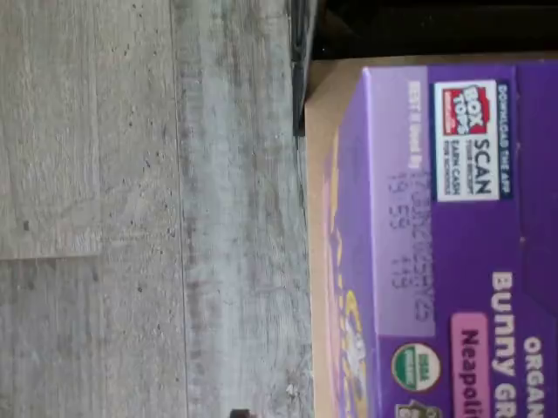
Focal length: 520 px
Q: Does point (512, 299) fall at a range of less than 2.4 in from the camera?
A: Nope.
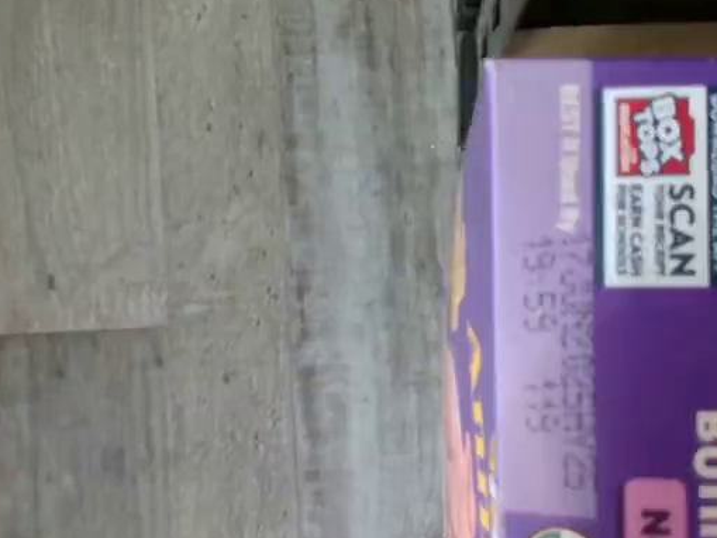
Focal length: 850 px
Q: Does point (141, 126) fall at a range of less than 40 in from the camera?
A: Yep.
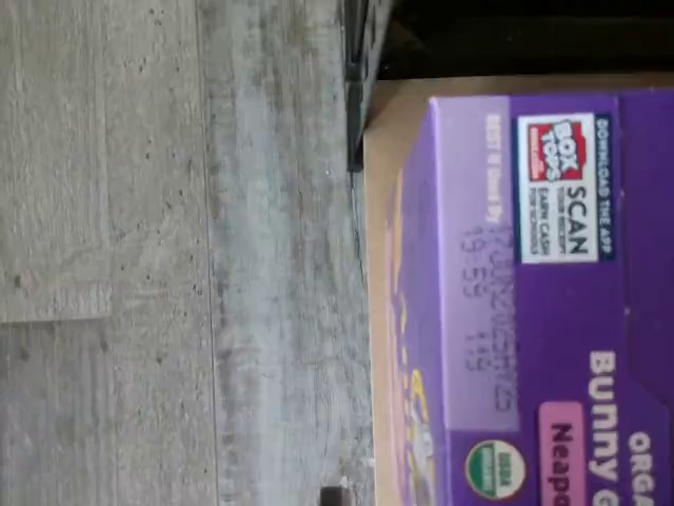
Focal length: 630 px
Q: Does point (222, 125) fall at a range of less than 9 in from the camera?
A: Nope.
